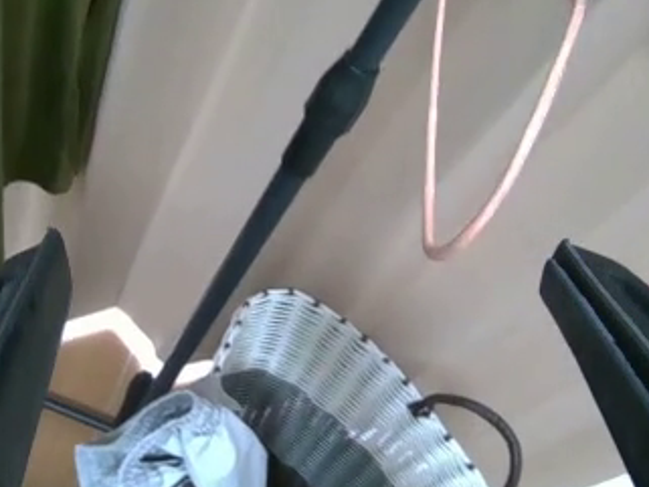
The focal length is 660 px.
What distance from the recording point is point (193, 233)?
0.961 metres

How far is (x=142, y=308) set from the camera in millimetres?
1101

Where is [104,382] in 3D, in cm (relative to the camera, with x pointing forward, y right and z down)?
(104.0, -36.3, 23.1)

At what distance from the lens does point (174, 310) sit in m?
1.095

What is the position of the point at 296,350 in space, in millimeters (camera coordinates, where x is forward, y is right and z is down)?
(848, -37, 141)

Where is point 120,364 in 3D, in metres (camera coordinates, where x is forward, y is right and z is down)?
(1.066, -0.343, 0.205)

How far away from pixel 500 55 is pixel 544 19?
0.053 m

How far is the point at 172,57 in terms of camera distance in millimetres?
732

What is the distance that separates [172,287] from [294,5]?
543 mm

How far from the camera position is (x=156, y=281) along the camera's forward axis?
3.454ft

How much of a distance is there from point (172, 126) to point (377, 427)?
18.03 inches

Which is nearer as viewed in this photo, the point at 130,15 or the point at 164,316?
the point at 130,15

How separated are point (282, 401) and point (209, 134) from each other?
38.2 cm

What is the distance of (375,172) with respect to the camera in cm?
83.3

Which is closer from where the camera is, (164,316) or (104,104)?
(104,104)

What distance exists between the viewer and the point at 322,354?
84.0cm

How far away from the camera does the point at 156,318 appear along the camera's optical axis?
1.110m

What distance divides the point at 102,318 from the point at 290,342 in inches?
17.23

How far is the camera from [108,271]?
104.1 centimetres

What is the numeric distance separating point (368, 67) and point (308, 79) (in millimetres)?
342
